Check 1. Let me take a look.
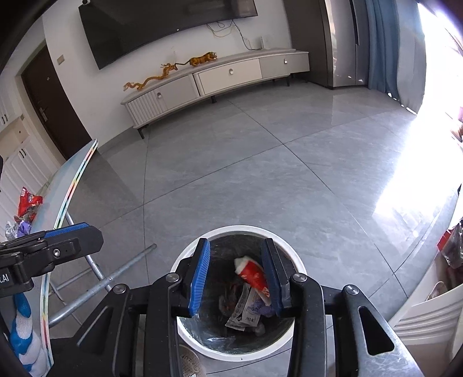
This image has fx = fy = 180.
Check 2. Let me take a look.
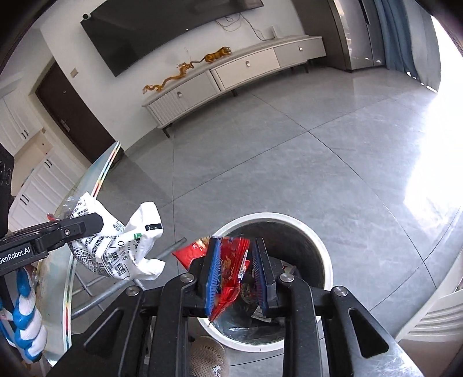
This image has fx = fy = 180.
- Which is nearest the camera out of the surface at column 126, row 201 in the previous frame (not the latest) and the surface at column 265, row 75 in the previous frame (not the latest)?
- the surface at column 126, row 201 in the previous frame (not the latest)
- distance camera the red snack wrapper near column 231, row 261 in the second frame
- 0.103 m
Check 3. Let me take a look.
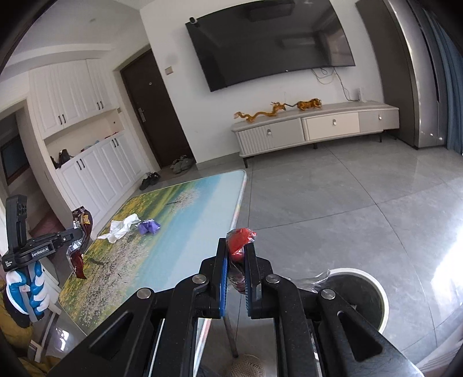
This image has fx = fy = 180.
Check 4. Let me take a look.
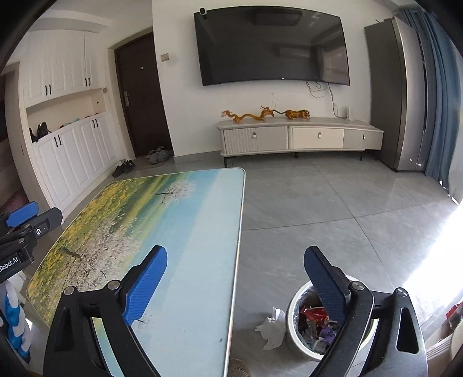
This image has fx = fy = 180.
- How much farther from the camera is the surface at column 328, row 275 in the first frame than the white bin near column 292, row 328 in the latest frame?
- 0.140 m
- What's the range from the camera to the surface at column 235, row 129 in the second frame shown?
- 1.108 m
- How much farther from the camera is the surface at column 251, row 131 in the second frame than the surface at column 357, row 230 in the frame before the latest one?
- 0.316 m
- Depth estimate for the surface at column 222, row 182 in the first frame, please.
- 0.807 m
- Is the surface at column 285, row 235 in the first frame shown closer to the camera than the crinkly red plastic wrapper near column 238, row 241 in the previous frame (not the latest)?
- no
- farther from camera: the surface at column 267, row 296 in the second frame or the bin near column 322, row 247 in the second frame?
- the bin near column 322, row 247 in the second frame
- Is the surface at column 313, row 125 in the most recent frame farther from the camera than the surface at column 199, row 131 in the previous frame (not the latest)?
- no
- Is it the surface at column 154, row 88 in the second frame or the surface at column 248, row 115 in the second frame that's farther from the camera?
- the surface at column 154, row 88 in the second frame
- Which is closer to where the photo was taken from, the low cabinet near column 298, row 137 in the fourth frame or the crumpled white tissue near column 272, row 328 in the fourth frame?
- the crumpled white tissue
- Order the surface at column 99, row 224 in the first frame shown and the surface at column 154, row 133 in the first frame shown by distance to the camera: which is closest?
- the surface at column 99, row 224 in the first frame shown
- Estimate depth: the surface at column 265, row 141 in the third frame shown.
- 1.584 m
